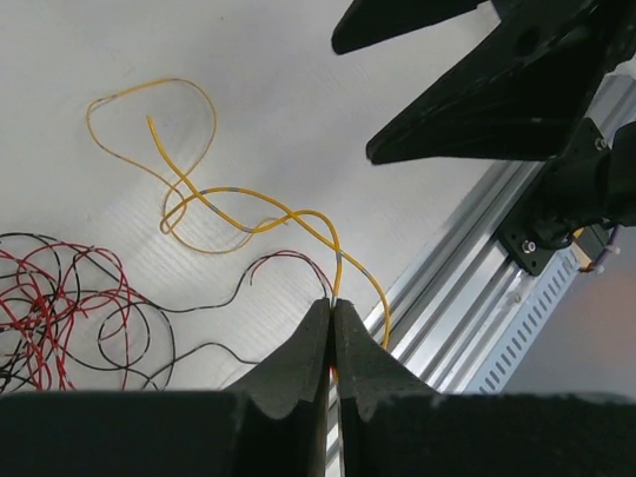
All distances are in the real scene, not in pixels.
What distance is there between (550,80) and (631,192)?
296mm

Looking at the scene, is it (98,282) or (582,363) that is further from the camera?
(582,363)

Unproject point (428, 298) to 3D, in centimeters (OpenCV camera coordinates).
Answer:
(10.4, 5.7, 43.0)

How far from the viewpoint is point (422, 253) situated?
431mm

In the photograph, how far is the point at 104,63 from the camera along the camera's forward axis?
0.334 m

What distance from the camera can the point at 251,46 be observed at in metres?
0.377

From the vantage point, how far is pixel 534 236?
474 mm

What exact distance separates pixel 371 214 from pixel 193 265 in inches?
6.26

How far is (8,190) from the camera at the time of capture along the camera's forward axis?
30.5cm

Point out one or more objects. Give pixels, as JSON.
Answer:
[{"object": "thin yellow-orange cable", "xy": [252, 197]}]

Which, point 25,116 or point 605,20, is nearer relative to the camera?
point 605,20

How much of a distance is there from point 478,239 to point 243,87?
0.868 feet

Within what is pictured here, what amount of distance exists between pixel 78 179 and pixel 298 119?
172 mm

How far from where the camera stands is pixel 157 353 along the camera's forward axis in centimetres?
33.3

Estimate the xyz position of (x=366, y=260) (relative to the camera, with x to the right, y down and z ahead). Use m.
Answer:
(0.043, 0.020, 0.406)

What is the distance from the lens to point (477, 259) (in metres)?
0.455

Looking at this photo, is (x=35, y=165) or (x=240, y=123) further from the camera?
(x=240, y=123)

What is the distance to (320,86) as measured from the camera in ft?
1.310
